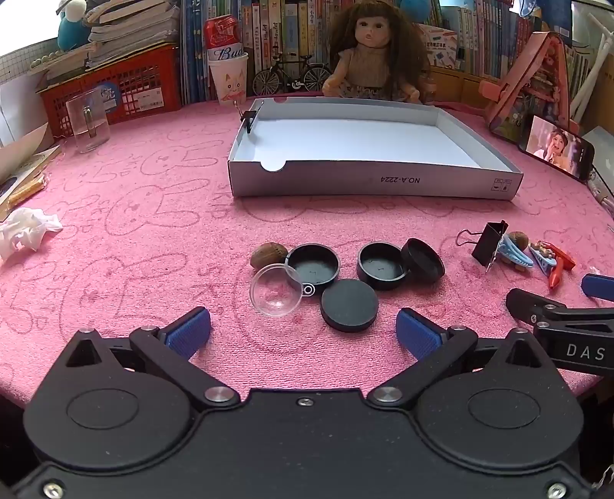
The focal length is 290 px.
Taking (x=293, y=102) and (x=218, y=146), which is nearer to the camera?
(x=218, y=146)

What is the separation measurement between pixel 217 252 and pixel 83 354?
5.30 inches

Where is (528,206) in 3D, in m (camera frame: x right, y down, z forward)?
(0.261, -0.042, 0.258)

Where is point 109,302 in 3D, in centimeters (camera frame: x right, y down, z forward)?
(-13.5, 4.2, 16.1)

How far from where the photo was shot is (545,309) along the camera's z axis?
0.391 feet

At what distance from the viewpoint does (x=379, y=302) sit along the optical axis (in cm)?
16.9

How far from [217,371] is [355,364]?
7.3 centimetres

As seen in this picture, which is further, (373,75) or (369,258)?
(373,75)

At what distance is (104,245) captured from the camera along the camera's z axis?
20.3 centimetres

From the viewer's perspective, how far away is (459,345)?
78 mm

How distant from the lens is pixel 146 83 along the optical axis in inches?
18.39

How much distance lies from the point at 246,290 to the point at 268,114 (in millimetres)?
325

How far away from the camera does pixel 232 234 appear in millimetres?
214

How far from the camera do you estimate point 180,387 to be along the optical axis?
0.061 meters

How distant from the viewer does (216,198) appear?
0.825ft

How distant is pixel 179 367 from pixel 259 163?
186 millimetres

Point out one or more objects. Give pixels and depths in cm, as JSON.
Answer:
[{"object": "tabletop", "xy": [154, 230], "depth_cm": 21.8}]

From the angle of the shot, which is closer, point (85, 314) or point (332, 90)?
point (85, 314)
